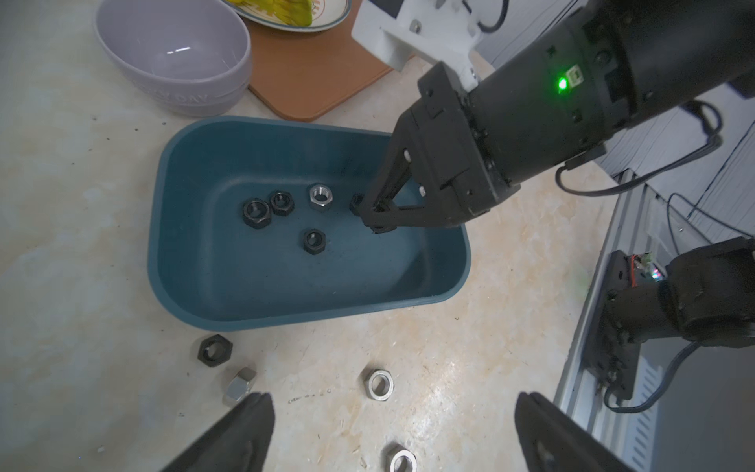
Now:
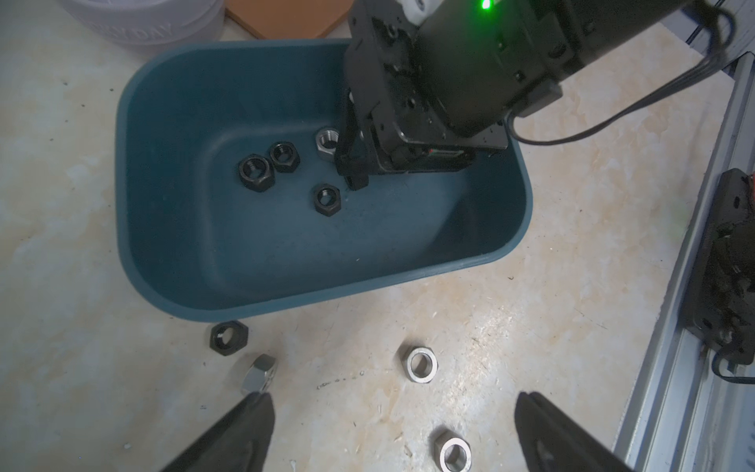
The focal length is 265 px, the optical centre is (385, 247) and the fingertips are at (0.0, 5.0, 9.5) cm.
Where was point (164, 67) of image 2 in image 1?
[206, 128]
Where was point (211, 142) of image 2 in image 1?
[221, 184]
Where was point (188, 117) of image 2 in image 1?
[209, 164]
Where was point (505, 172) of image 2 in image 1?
[453, 236]
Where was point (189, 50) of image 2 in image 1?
[229, 119]
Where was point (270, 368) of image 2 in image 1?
[251, 380]
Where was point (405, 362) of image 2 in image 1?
[367, 382]
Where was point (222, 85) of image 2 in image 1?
[243, 145]
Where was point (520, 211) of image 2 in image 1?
[462, 265]
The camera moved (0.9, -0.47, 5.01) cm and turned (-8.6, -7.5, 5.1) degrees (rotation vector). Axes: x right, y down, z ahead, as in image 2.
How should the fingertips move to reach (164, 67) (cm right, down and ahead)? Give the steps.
Same point in image 1: (206, 128)
Lens distortion: small
With the camera's turn undone = (206, 128) rotated by (8.6, 7.5, -5.1) degrees = (230, 104)
Disparity in x = 230 - 164 = 66 px
Pixels from centre = 230 - 385 = -155 px
Depth = (focal length × move right - pixels from centre × move ahead) / disparity = (265 × 0.9 - (-155) × 5.01) / 66 = (238.5 - (-776.55)) / 66 = 1015.05 / 66 = 15.4 cm
Right of the camera ≈ -12.9 cm
Down from the camera ≈ -9.8 cm
Offset = (right, down, depth) - fingertips = (-12.9, -9.8, 15.4) - (0.0, 5.0, 9.5) = (-12.9, -14.8, 5.9) cm
Between the fingers? no
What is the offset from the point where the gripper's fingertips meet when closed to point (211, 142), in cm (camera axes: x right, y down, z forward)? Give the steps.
Same point in image 1: (221, 184)
Lens distortion: small
With the camera's turn undone = (221, 184) rotated by (8.6, 7.5, -5.1) degrees = (254, 160)
Disparity in x = 254 - 211 = 43 px
Pixels from centre = 254 - 385 = -131 px
Depth = (focal length × move right - pixels from centre × move ahead) / disparity = (265 × 0.9 - (-131) × 5.01) / 43 = (238.5 - (-656.31)) / 43 = 894.81 / 43 = 20.8 cm
Right of the camera ≈ -13.8 cm
Down from the camera ≈ -7.8 cm
Offset = (right, down, depth) - fingertips = (-13.8, -7.8, 20.8) - (0.0, 5.0, 9.5) = (-13.8, -12.8, 11.3) cm
Between the fingers? no
